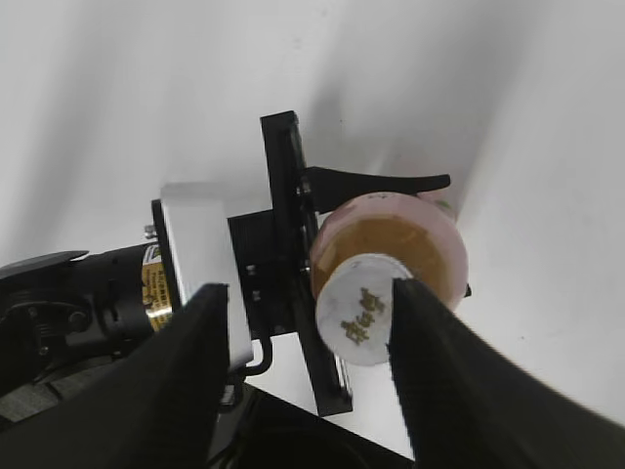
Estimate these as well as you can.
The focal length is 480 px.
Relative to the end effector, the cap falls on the right.
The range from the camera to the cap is 12.9 cm.
